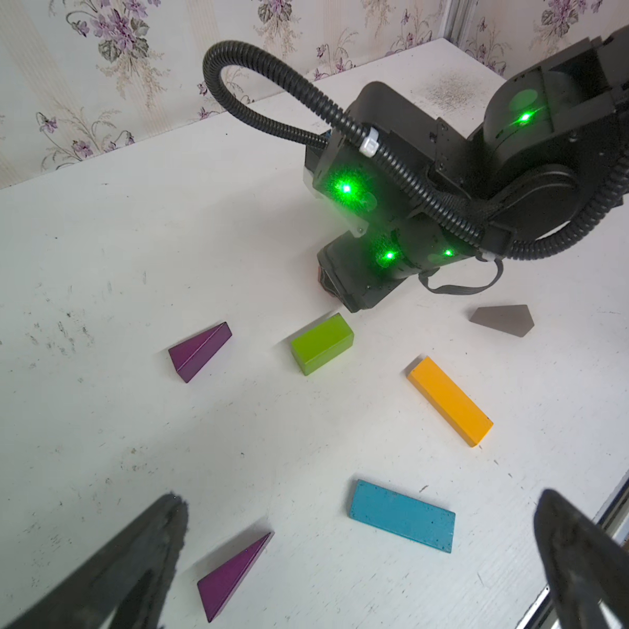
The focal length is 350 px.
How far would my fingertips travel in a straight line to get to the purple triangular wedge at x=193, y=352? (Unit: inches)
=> 11.6 in
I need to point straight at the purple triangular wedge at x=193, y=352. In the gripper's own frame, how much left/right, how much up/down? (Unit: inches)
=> left 6.4 in, down 4.0 in
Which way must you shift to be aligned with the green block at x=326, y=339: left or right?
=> left
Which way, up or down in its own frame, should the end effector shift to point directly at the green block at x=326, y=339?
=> down
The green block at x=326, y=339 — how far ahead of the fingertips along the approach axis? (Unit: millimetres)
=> 250 mm
